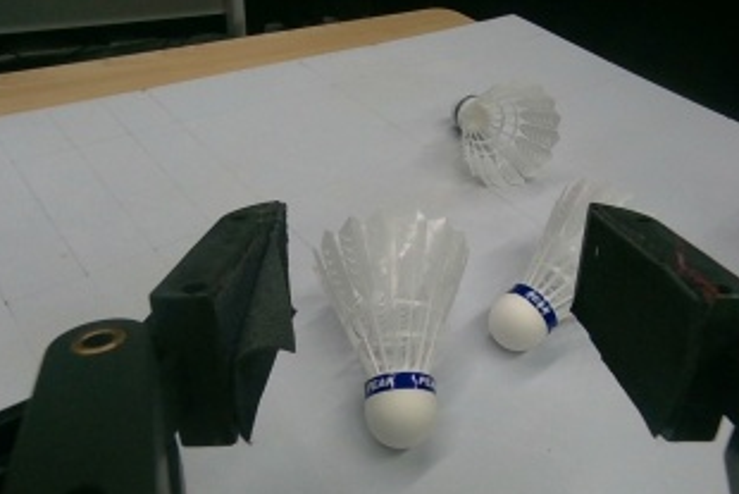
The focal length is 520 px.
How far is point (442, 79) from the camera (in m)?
0.423
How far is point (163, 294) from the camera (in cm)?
7.3
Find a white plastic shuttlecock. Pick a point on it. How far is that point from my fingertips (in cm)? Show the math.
Where the fingertips would meet: at (431, 252), depth ≈ 10.8 cm
White plastic shuttlecock: at (506, 118), depth ≈ 32.5 cm
Forward = object depth − fingertip depth = 32.5 − 10.8 = 21.7 cm
Right of the fingertips ≈ 5.7 cm
Down from the fingertips ≈ -9.4 cm
Straight-line distance = √(forward² + right² + down²) = √(21.7² + 5.7² + (-9.4)²) = 24.3 cm
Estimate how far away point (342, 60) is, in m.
0.421
